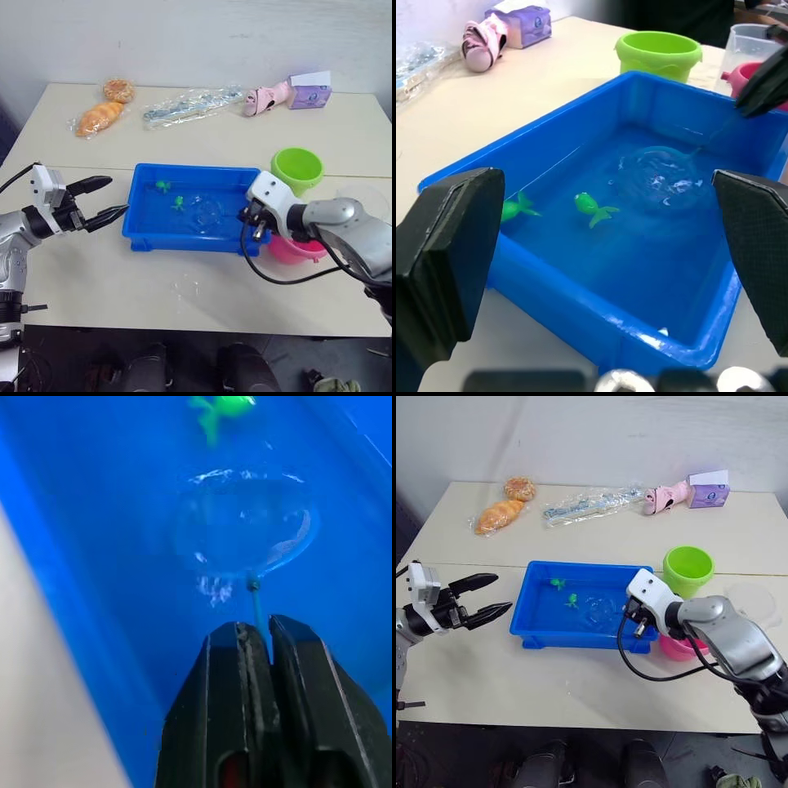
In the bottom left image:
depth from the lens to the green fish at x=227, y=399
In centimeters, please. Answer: 20.0 centimeters
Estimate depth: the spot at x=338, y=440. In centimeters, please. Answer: 20.8 centimeters
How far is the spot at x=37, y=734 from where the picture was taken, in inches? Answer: 7.0 inches
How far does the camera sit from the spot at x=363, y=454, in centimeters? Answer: 20.1 centimeters
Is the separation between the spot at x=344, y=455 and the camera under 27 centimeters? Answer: yes
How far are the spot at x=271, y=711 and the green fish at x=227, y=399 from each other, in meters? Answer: 0.185 meters
